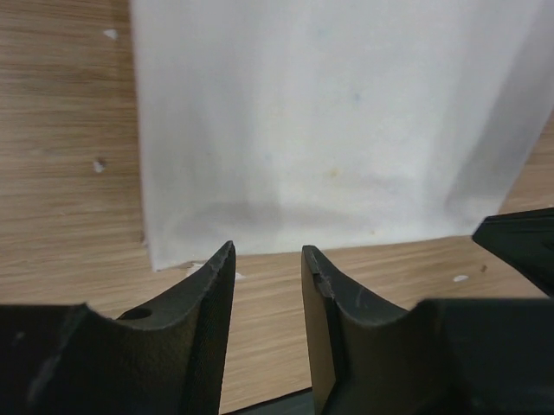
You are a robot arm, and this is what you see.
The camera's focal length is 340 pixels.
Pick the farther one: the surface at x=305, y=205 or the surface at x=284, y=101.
the surface at x=305, y=205
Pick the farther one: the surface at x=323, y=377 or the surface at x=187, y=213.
the surface at x=187, y=213
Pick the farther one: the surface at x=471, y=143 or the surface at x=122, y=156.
the surface at x=471, y=143
